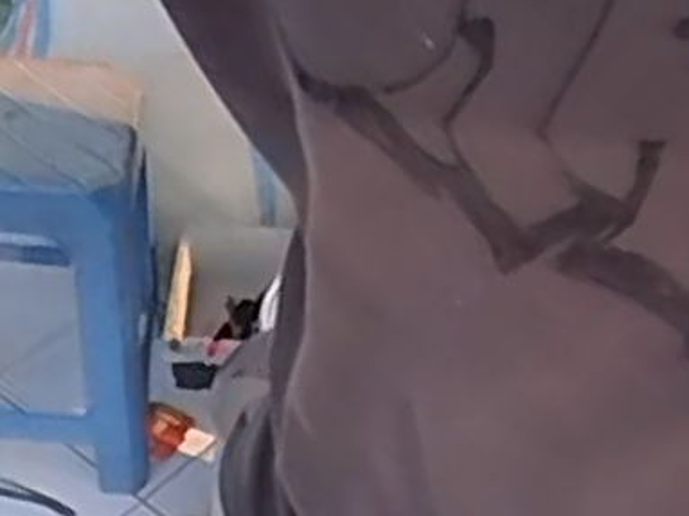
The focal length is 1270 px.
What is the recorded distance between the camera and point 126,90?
1.541 m

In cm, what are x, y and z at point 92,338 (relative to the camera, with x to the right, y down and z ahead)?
(-30.9, 10.0, 154.1)

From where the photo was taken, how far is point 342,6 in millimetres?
278

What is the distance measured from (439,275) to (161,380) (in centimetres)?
141.6

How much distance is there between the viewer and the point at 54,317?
1.815m

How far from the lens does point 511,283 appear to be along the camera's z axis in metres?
0.307

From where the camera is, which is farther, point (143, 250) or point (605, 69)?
point (143, 250)

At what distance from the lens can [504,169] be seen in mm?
284

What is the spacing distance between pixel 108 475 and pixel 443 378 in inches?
51.80

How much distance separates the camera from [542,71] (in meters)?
0.263

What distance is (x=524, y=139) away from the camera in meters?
0.275

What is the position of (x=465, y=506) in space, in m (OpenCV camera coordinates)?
(0.034, 0.071, 0.370)

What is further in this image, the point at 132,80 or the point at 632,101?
the point at 132,80

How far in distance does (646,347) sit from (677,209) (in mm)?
40

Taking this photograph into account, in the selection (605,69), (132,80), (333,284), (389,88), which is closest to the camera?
(605,69)

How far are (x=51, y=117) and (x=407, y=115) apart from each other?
1287 millimetres

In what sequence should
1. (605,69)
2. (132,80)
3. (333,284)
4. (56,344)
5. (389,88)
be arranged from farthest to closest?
(56,344) → (132,80) → (333,284) → (389,88) → (605,69)

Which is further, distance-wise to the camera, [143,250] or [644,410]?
[143,250]

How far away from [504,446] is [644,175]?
0.104 metres

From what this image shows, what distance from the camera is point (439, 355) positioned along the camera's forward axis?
1.118 feet

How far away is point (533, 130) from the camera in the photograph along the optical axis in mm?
273

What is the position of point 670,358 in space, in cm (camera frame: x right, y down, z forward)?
(7.3, 2.3, 29.2)

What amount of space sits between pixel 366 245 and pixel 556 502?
84 millimetres
